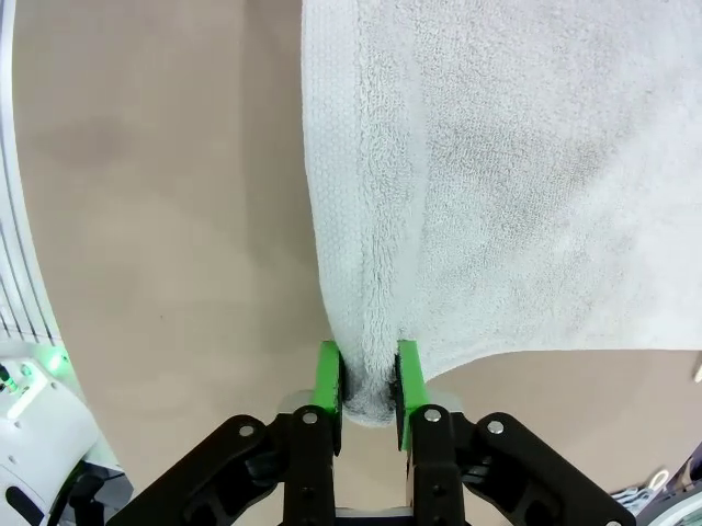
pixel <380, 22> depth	11.8 cm
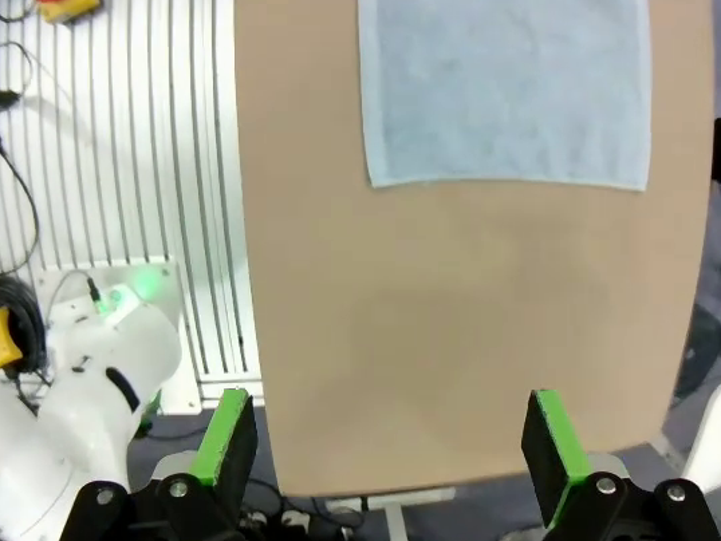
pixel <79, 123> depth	57.7 cm
